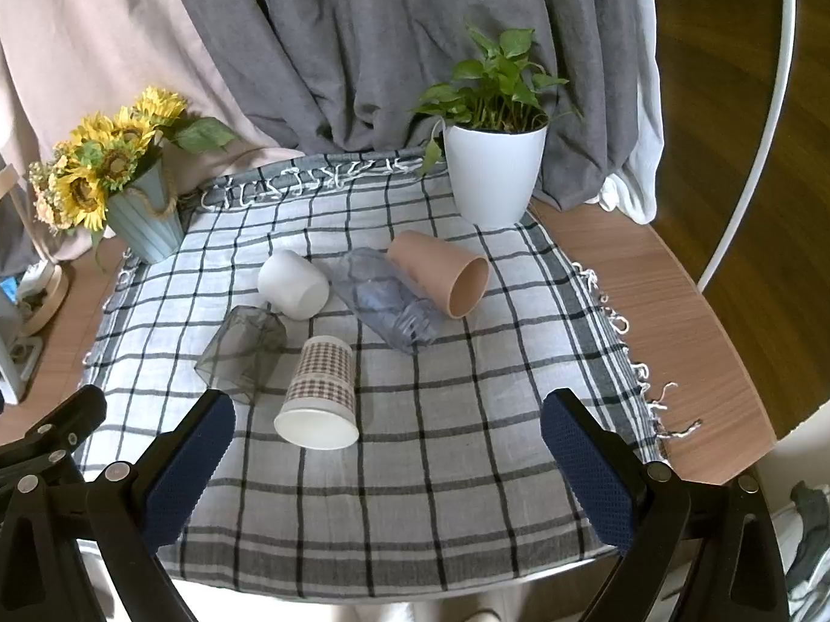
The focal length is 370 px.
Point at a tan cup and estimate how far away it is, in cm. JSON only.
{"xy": [439, 272], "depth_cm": 37.7}
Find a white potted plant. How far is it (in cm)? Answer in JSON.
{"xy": [494, 166], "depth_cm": 42.9}
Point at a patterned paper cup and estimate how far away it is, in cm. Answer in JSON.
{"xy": [321, 390], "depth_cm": 29.7}
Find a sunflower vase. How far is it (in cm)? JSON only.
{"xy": [145, 214], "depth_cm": 48.2}
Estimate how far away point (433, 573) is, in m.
0.232
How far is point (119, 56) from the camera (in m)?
0.413
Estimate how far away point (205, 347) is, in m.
0.416
